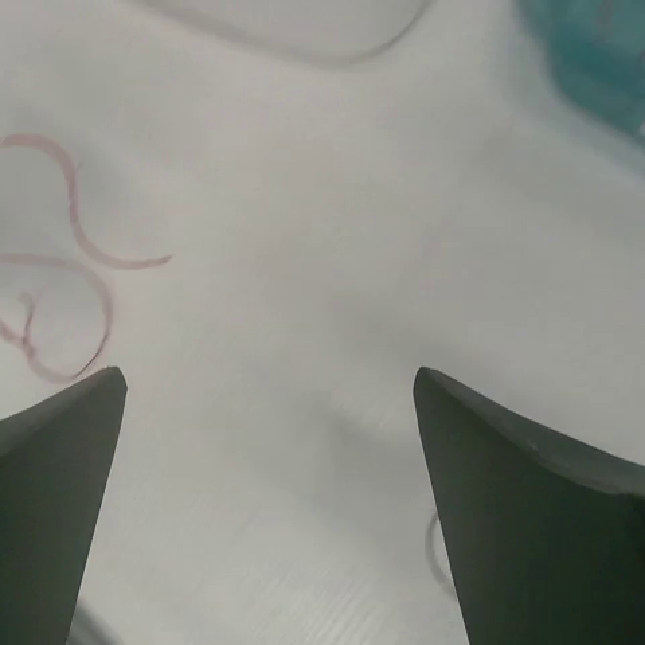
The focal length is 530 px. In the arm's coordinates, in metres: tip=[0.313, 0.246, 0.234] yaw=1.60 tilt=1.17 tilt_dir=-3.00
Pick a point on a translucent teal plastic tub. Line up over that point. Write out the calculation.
Translucent teal plastic tub: at (622, 57)
Where the gripper would land: (356, 440)
Offset right in the image ≈ 0.202 m
Offset up in the image ≈ 0.260 m
Image right, in the arm's axes = (cos(yaw), sin(yaw)) = (cos(1.60), sin(1.60)) = (-0.029, 1.000)
Image up, in the arm's axes = (-sin(yaw), cos(yaw)) = (-1.000, -0.029)
Move = offset right × image right + offset up × image up = 0.202 × (-0.029, 1.000) + 0.260 × (-1.000, -0.029) = (-0.266, 0.194) m
New position = tip + move = (0.313, 0.246) + (-0.266, 0.194) = (0.047, 0.440) m
Length of the move = √((-0.266)² + 0.194²) = 0.329 m
Lined up already (within 0.02 m)? 0.329 ≥ 0.02, so no
